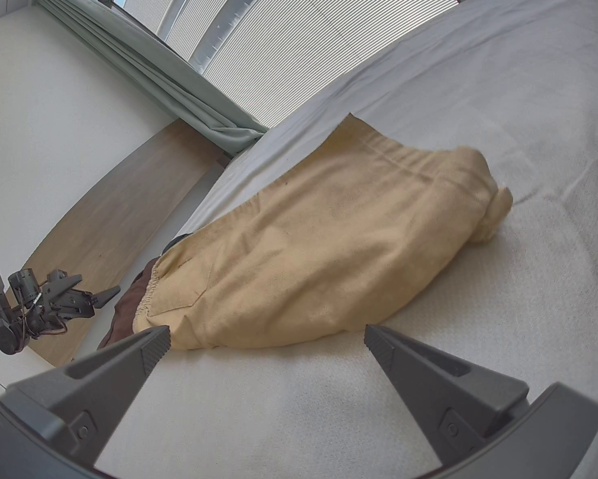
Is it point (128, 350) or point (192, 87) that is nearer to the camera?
point (128, 350)

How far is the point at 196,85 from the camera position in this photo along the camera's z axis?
0.906m

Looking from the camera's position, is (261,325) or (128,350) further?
(261,325)

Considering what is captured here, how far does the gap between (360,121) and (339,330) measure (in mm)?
235

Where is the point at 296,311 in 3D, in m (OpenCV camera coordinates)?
(-0.001, 0.046, 0.132)

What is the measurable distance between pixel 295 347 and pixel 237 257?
13.9 centimetres

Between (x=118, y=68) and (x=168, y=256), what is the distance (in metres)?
1.518

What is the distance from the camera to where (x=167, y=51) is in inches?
29.36

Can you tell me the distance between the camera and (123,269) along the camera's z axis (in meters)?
0.718

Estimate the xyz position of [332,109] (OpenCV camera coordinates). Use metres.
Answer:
(0.090, -0.318, 0.467)

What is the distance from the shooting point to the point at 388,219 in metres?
0.134

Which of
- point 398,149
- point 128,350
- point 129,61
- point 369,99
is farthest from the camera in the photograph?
point 129,61

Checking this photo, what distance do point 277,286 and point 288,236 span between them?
7.3cm

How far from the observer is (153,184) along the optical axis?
0.902 meters

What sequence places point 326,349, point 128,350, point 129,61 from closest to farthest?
point 128,350
point 326,349
point 129,61

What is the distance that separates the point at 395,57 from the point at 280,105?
786 millimetres

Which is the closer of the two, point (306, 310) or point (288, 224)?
point (306, 310)

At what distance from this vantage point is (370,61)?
0.585 m

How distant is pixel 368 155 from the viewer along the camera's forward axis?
0.210m

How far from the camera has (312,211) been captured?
0.213 meters

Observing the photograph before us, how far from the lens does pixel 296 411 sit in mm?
107

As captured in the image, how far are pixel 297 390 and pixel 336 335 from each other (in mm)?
42

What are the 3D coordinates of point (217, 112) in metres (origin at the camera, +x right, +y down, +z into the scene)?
(-0.458, -0.734, 1.029)
